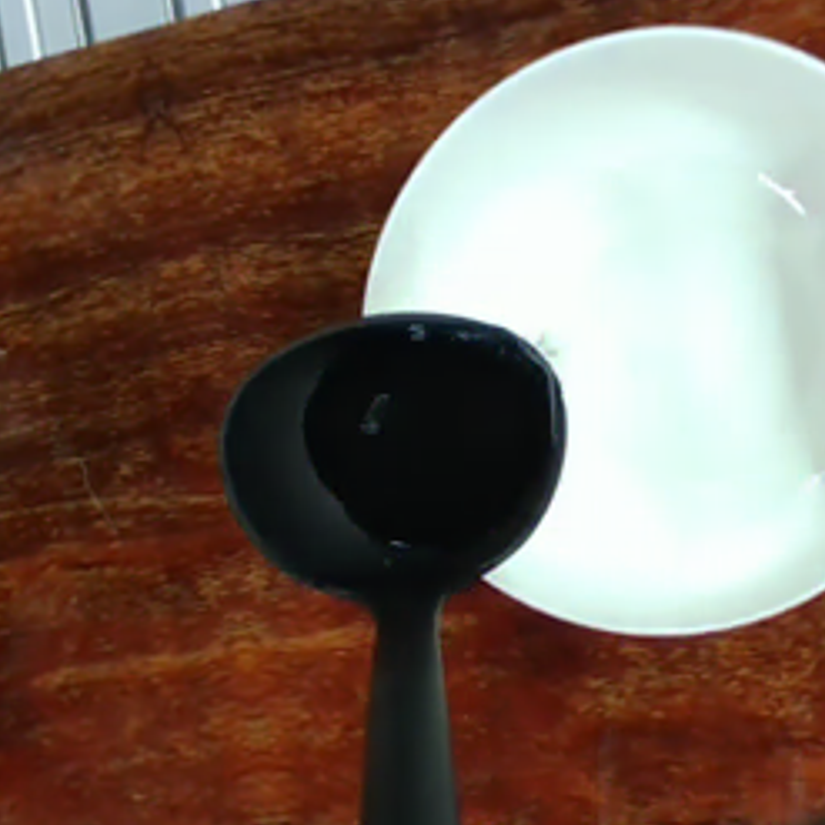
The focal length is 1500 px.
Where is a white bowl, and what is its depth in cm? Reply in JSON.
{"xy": [673, 205], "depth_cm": 51.7}
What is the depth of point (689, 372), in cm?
52.2
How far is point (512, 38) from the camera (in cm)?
54.8
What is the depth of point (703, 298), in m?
0.519
